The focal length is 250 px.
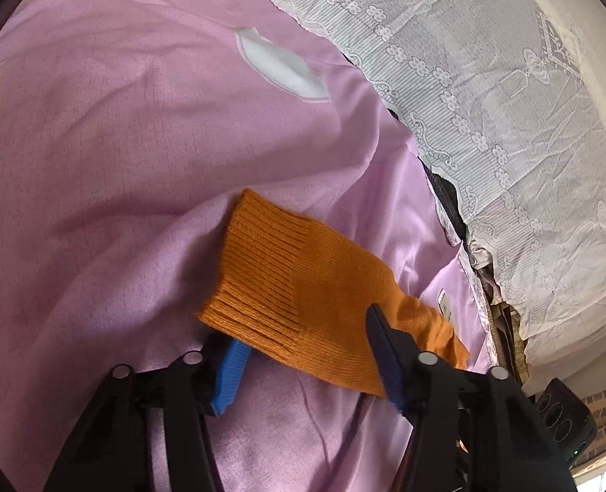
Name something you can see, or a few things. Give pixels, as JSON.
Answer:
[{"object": "ribbed cuff", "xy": [267, 274]}, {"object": "white lace bedcover", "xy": [498, 121]}]

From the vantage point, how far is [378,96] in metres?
0.432

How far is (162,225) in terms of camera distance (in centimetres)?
10.3

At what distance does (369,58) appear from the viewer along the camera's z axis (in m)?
0.469

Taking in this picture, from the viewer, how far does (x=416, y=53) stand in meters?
0.414

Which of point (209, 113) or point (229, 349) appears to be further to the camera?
point (209, 113)

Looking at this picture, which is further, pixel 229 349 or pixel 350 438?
pixel 350 438

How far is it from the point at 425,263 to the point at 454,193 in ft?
1.097

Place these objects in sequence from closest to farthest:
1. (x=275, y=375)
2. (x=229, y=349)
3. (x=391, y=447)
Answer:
(x=229, y=349), (x=275, y=375), (x=391, y=447)

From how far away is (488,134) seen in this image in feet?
1.437

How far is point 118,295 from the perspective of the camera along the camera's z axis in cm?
7.4

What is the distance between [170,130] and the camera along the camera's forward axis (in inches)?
4.78

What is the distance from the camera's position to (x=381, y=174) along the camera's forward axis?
0.932 ft

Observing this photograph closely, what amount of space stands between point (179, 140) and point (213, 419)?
0.141 metres

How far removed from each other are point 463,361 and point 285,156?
383 mm

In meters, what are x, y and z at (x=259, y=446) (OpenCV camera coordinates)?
(-0.020, 0.089, 0.086)

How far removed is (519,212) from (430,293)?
44.0cm

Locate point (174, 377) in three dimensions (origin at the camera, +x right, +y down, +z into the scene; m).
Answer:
(-0.040, 0.041, 0.064)
